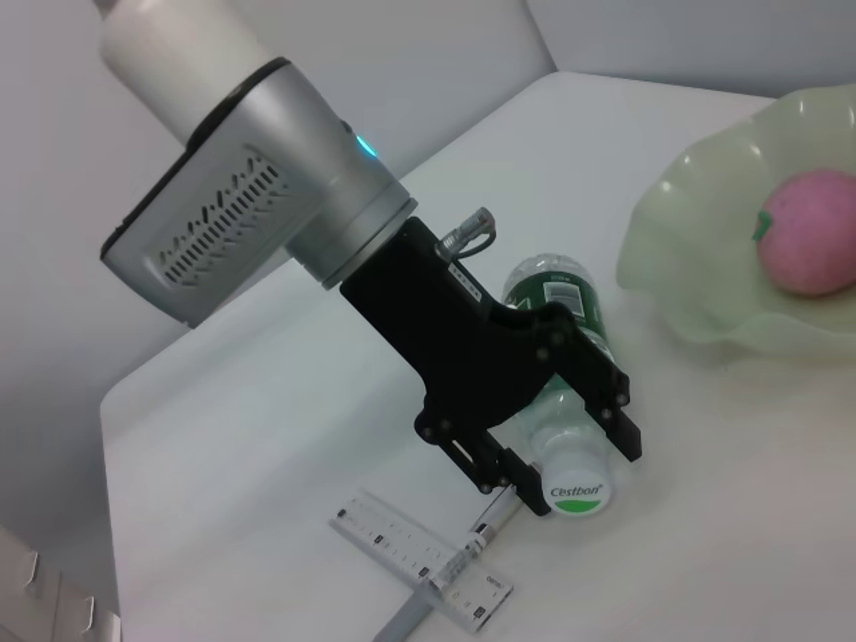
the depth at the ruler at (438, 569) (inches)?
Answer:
16.1 in.
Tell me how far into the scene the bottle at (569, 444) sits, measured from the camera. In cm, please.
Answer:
38.5 cm.
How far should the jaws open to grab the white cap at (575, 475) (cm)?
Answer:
3.2 cm.
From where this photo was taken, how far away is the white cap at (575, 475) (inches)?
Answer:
14.7 in.
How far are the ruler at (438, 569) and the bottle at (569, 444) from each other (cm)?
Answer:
9.4 cm.
